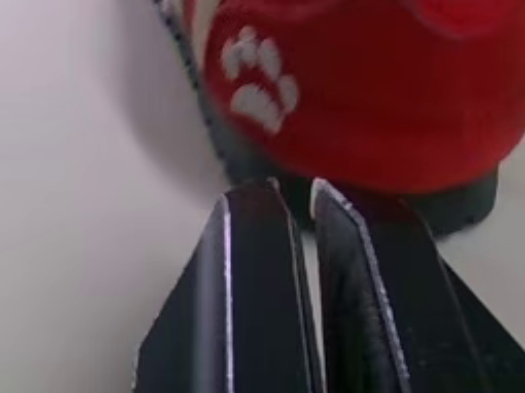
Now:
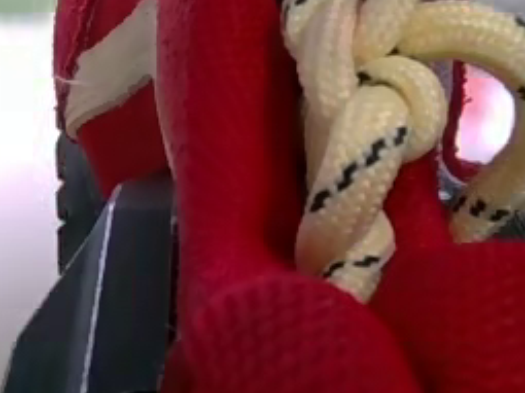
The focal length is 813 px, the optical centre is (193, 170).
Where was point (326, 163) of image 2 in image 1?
moved
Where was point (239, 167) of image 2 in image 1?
moved
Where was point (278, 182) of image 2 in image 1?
moved
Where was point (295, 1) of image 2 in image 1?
moved
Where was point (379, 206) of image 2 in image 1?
moved
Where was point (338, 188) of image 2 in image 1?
moved
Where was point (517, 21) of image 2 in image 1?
moved
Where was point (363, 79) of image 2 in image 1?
moved
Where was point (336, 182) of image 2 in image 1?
moved
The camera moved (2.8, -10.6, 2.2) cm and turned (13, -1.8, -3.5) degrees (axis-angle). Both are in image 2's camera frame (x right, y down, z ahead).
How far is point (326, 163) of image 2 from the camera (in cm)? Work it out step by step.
In image 1: it moved, so can't triangulate
Estimated depth ≈ 6.2 cm
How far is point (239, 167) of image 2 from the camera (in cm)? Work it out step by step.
In image 1: it moved, so can't triangulate
Estimated depth ≈ 6.3 cm
